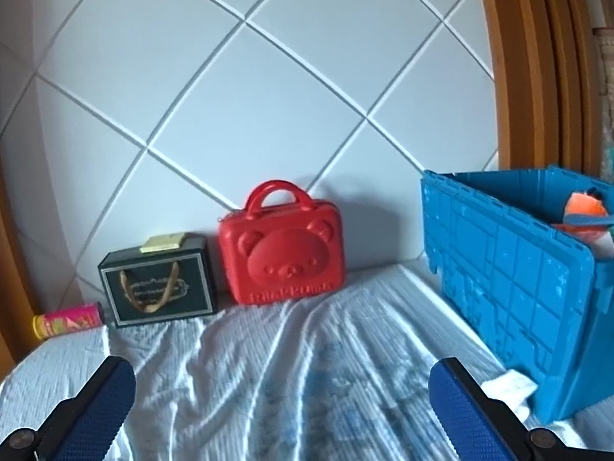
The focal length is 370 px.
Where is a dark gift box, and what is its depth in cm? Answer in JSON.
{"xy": [159, 285], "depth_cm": 84.7}
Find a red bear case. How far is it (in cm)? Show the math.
Pixel: (282, 255)
Edge pixels: (219, 252), (342, 228)
Size in the image = √((342 − 219)² + (252 − 228)²) = 125 px
True size ≈ 28.9 cm
Depth = focal length × true size / size in the image = 370 × 28.9 / 125 = 85.5 cm
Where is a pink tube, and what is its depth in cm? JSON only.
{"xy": [66, 321], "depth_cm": 83.8}
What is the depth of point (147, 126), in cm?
84.6
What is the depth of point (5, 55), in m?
0.692
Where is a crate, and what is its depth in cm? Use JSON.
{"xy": [548, 288], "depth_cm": 35.7}
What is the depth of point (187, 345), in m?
0.774
